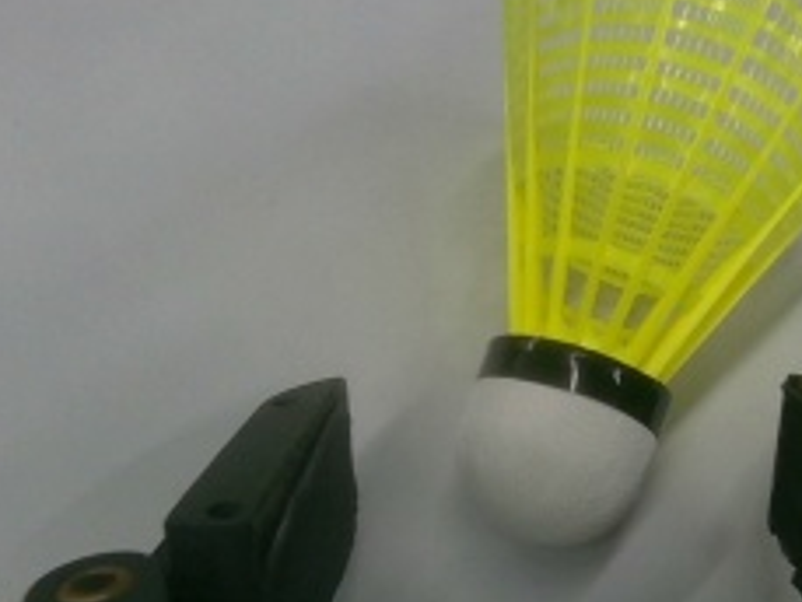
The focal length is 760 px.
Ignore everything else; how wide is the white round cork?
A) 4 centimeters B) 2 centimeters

B

